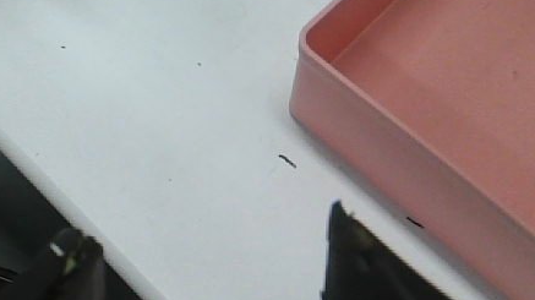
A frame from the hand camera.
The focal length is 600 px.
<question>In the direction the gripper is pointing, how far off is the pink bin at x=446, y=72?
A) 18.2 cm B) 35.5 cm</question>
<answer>B</answer>
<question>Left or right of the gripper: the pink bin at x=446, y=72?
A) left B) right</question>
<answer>B</answer>
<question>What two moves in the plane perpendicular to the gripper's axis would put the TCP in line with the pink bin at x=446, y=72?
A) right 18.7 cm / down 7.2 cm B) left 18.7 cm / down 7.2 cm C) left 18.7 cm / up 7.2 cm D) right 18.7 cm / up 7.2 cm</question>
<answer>A</answer>
